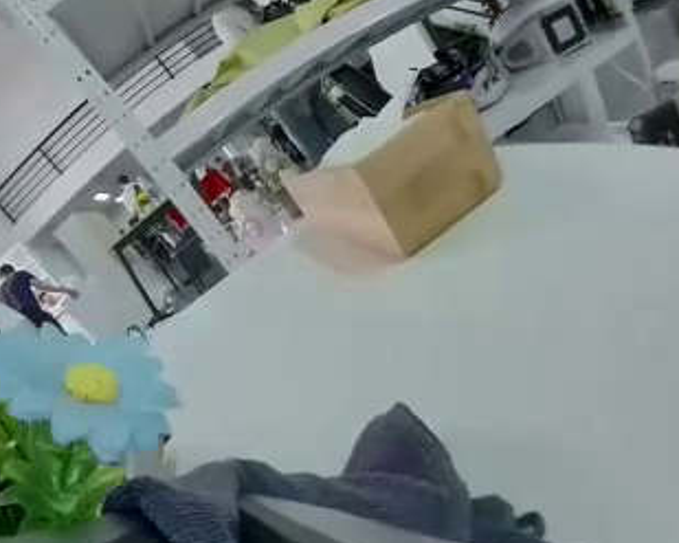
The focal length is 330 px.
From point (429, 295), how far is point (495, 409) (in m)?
0.098

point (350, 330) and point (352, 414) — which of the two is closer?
point (352, 414)

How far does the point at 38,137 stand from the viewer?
5.164m

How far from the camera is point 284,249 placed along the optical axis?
0.489 metres

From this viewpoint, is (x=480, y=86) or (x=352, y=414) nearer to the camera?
(x=352, y=414)

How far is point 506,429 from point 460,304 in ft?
0.289

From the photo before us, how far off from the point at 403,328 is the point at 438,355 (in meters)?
0.035

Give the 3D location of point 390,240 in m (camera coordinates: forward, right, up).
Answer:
(0.280, 0.040, 0.024)

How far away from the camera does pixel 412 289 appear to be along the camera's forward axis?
24.1 cm

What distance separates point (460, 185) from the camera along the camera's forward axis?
277 mm

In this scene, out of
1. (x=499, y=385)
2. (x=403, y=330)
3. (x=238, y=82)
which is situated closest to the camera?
(x=499, y=385)

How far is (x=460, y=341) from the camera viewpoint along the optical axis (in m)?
0.181

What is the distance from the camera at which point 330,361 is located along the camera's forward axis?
217 millimetres

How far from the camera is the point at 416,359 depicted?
0.605 feet

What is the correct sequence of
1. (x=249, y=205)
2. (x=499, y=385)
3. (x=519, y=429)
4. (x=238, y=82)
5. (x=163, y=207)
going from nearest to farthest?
(x=519, y=429) → (x=499, y=385) → (x=238, y=82) → (x=249, y=205) → (x=163, y=207)

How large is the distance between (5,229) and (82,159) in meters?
2.437

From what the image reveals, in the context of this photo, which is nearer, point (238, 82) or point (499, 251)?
point (499, 251)

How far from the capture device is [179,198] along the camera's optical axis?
61.9 cm

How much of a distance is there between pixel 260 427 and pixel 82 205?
30.300 ft

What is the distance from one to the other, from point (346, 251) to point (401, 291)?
4.70 inches

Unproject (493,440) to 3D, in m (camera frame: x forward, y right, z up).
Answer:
(0.126, 0.065, -0.063)

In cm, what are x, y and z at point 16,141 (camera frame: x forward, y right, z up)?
(494.1, -653.0, 328.4)

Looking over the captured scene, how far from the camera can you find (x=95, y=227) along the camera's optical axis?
241.1 centimetres
